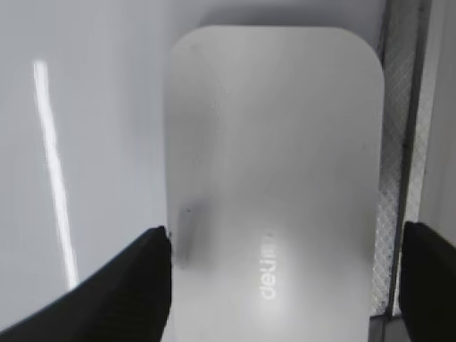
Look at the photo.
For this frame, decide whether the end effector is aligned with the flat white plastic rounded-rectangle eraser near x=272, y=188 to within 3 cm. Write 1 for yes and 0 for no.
1
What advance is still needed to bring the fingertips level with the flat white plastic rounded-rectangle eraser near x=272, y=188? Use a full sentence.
Only counting the approach direction, the flat white plastic rounded-rectangle eraser near x=272, y=188 is forward of the fingertip plane by 9 mm.
